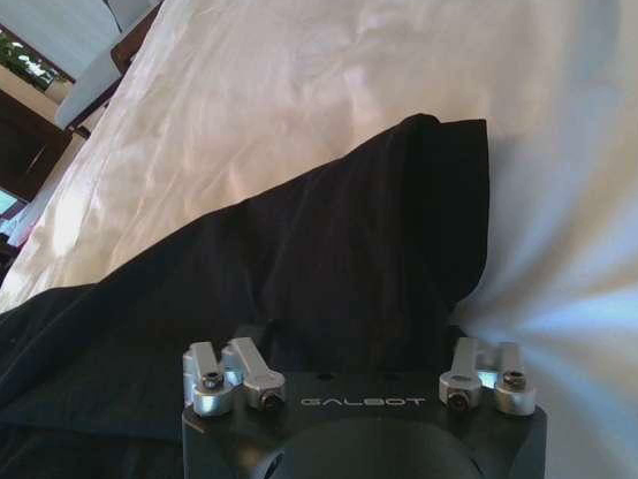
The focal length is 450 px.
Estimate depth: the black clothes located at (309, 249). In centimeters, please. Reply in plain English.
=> Around 22.5 cm.
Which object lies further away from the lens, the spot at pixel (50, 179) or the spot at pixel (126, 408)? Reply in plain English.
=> The spot at pixel (50, 179) is further.
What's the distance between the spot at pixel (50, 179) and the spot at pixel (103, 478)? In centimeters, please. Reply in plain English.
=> Around 478.6 cm, point to point.
